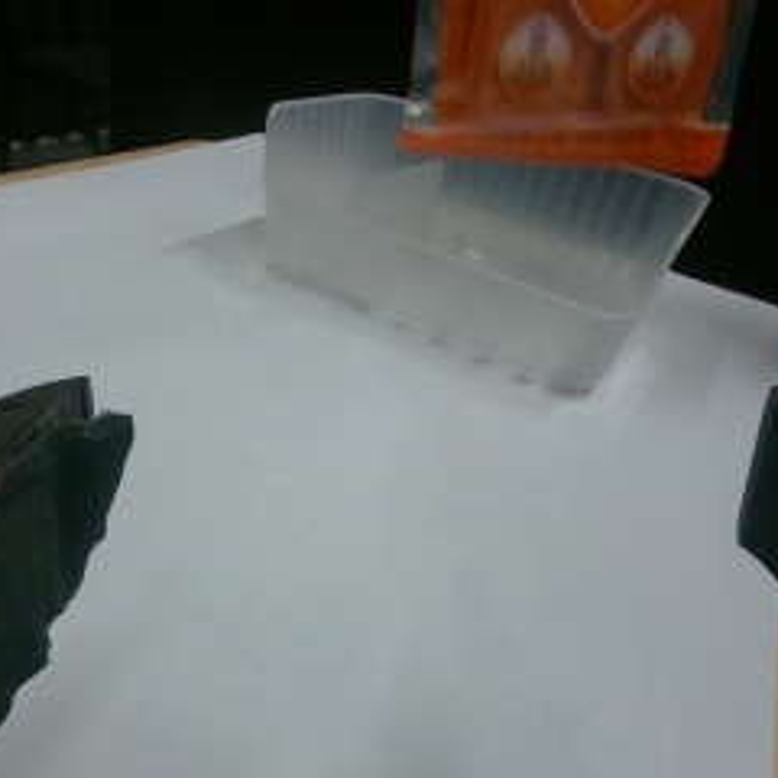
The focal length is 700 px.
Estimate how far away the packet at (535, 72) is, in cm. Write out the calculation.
Actual size ~ 15.8 cm
Opposite edges: (420, 61), (733, 91)
Apparent size = sqrt((733 - 420)**2 + (91 - 61)**2) = 314 px
Depth = focal length * actual size / apparent size = 700 * 15.8 / 314 = 35.2 cm
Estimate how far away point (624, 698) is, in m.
0.213
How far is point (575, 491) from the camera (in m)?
0.297
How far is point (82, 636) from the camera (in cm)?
20.0
